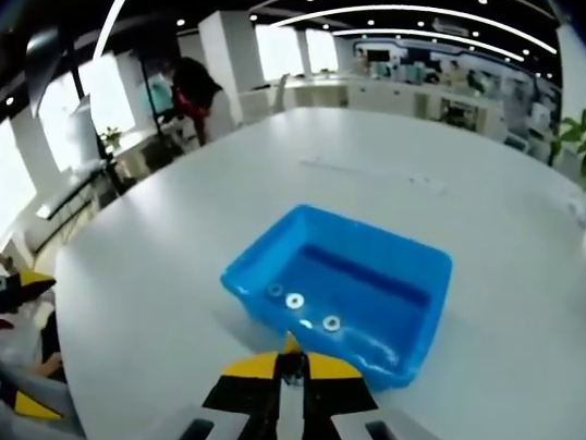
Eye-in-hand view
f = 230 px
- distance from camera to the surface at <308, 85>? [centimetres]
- 280.1 centimetres
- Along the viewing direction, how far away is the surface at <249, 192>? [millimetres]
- 410 millimetres
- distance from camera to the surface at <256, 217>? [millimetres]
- 345 millimetres
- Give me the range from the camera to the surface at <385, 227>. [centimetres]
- 28.7 centimetres
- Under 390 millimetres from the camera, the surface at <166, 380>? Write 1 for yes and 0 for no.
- 1
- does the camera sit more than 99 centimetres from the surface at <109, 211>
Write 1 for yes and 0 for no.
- 0
